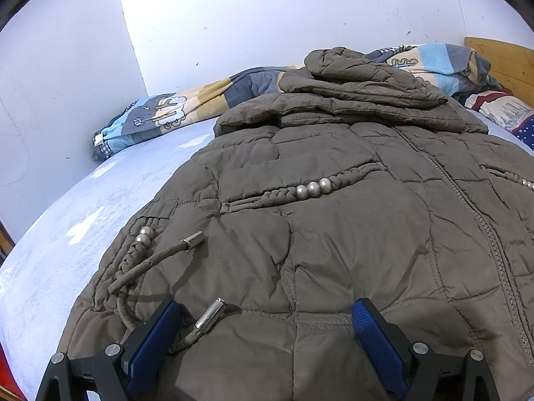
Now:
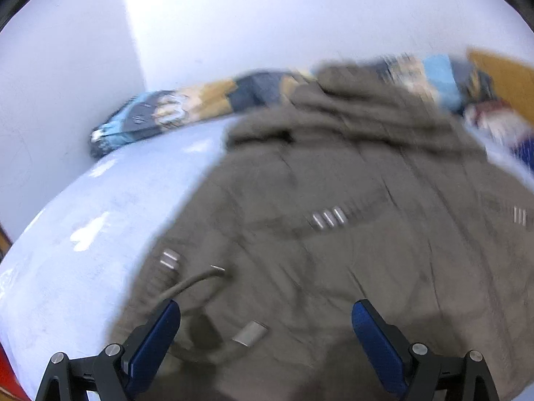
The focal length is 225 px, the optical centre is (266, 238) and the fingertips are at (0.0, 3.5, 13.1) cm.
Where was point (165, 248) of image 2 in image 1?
[142, 226]
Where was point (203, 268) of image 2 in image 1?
[174, 243]
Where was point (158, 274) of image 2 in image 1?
[132, 251]
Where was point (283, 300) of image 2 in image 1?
[258, 278]
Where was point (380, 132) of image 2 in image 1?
[371, 107]
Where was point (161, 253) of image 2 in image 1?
[138, 232]
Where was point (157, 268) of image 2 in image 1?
[132, 246]
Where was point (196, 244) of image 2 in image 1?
[171, 221]
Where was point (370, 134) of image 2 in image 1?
[361, 109]
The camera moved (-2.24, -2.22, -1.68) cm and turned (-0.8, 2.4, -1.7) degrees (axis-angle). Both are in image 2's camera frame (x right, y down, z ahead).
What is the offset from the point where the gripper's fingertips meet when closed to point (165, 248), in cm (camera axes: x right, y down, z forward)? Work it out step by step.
In image 1: (142, 226)
Lens distortion: too large to triangulate
Depth by eye ≈ 17.0 cm
Right of the camera ≈ -8.3 cm
Down from the camera ≈ 0.8 cm
Offset = (right, down, depth) - fingertips = (-8.3, 0.8, 17.0) - (0.0, 3.5, 13.1) = (-8.3, -2.7, 3.9) cm
Between the fingers? no
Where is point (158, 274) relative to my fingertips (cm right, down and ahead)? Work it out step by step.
In image 1: (132, 251)
Lens distortion: too large to triangulate
Depth by eye ≈ 15.1 cm
Right of the camera ≈ -8.0 cm
Down from the camera ≈ 2.6 cm
Offset = (right, down, depth) - fingertips = (-8.0, 2.6, 15.1) - (0.0, 3.5, 13.1) = (-8.0, -0.9, 2.0) cm
Between the fingers? no
